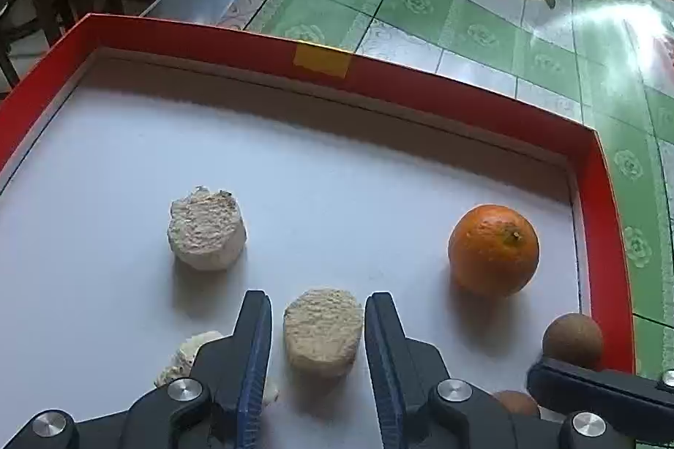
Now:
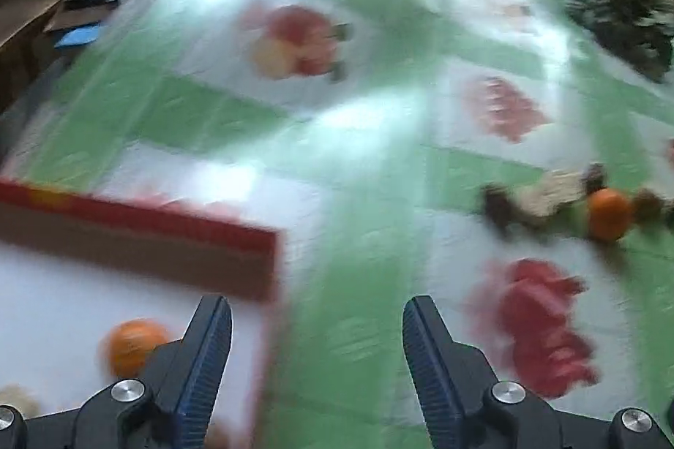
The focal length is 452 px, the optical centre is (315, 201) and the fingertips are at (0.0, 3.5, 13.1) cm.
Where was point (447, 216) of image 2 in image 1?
[670, 148]
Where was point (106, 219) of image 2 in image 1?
[391, 95]
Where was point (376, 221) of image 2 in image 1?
[623, 141]
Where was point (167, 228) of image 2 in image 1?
[467, 114]
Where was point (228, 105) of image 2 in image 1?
[463, 8]
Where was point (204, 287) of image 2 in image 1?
[510, 181]
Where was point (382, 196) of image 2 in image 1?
[621, 120]
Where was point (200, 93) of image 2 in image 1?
out of view
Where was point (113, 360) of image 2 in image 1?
[474, 248]
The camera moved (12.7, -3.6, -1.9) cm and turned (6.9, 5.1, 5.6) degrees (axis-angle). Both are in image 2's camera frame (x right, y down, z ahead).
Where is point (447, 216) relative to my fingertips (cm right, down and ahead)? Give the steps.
In image 1: (670, 148)
Lens distortion: too large to triangulate
Depth by eye ≈ 27.0 cm
Right of the camera ≈ 8.1 cm
Down from the camera ≈ 0.9 cm
From the fingertips = (right, down, depth) - fingertips = (8.1, 0.9, 27.0) - (0.0, 3.5, 13.1) = (8.1, -2.6, 13.9) cm
Is that point where the fingertips would close? no
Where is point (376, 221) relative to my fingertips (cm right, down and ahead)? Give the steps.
In image 1: (623, 141)
Lens distortion: too large to triangulate
Depth by eye ≈ 26.5 cm
Right of the camera = (x - centre x) × depth / focal length = (376 - 315) × 26.5 / 452 = 3.6 cm
Down from the camera = (y - centre y) × depth / focal length = (221 - 201) × 26.5 / 452 = 1.2 cm
From the fingertips = (right, down, depth) - fingertips = (3.6, 1.2, 26.5) - (0.0, 3.5, 13.1) = (3.6, -2.3, 13.4) cm
Is that point where the fingertips would close? no
